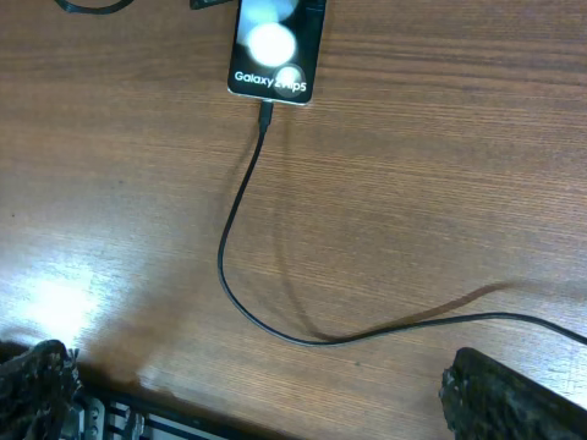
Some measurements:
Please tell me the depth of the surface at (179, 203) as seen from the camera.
approximately 37.4 centimeters

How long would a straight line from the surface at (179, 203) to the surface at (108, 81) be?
approximately 14.8 centimeters

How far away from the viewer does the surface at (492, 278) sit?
approximately 31.2 centimeters

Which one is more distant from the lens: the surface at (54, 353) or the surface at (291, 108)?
the surface at (291, 108)

